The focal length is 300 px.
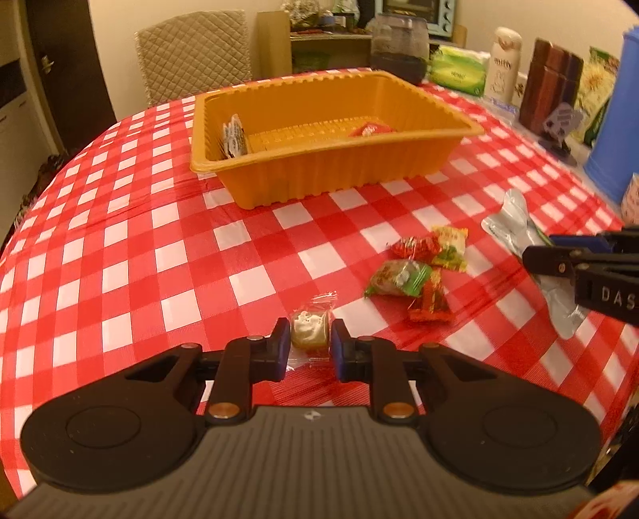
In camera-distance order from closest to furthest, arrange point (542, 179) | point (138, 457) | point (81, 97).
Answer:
1. point (138, 457)
2. point (542, 179)
3. point (81, 97)

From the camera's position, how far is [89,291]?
0.202 meters

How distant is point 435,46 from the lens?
1111mm

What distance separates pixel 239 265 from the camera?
0.722 ft

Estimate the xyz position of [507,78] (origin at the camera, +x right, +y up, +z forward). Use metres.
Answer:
(0.403, 0.357, 0.432)

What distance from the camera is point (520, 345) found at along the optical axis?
16.3 centimetres

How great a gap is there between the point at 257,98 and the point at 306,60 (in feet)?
3.821

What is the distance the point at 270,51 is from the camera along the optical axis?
1.036 metres

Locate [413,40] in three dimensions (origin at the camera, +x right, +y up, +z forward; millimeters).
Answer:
(206, 427, 464)

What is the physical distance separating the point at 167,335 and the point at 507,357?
0.230m

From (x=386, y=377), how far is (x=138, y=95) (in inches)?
58.22

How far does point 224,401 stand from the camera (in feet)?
0.207

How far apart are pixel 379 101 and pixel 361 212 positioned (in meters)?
0.227

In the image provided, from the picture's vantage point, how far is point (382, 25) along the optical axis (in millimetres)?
464

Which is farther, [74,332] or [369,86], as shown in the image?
[369,86]

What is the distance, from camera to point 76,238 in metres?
0.244

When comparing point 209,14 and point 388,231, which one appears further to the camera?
point 209,14
